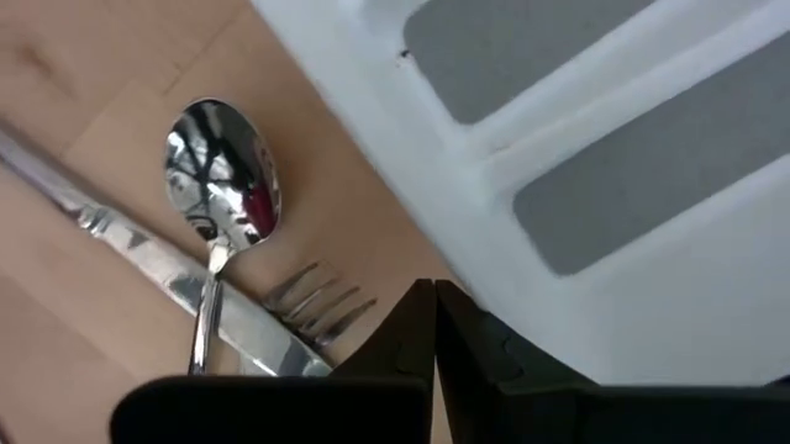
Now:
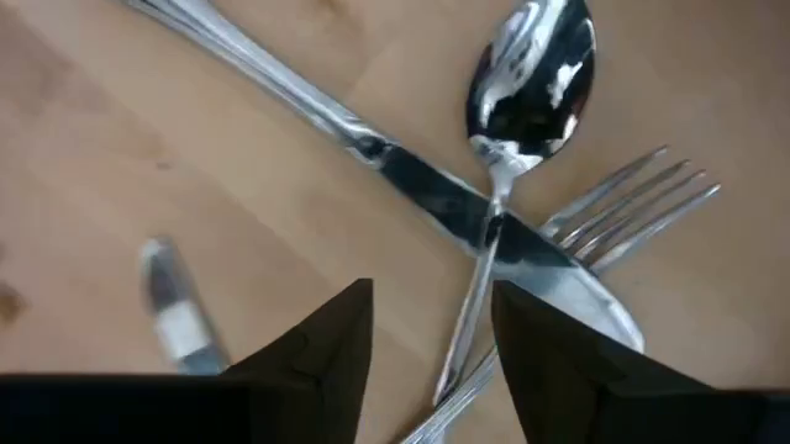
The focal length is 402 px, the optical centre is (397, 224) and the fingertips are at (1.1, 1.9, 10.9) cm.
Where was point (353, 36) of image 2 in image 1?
[64, 97]
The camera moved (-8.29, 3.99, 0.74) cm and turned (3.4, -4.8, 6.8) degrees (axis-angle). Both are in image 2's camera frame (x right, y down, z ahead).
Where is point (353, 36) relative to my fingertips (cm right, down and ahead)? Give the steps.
Match in image 1: (64, 97)
Lens distortion: small
Corrected for the turn = (64, 97) rotated by (-3.4, 4.8, -6.8) degrees = (111, 165)
Disparity in x = 111 - 353 = -242 px
Pixels from centre = 111 - 397 = -286 px
Depth = (focal length × move right - pixels from centre × move ahead) / disparity = (402 × (-8.29) - (-286) × 0.74) / (-242) = (-3332.58 - (-211.64)) / (-242) = -3120.94 / (-242) = 12.9 cm
Right of the camera = (x - centre x) × depth / focal length = (353 - 397) × 12.9 / 402 = -1.4 cm
Down from the camera = (y - centre y) × depth / focal length = (36 - 224) × 12.9 / 402 = -6.0 cm
Offset = (right, down, depth) - fingertips = (-1.4, -6.0, 12.9) - (1.1, 1.9, 10.9) = (-2.5, -7.9, 2.0) cm
Between the fingers? no
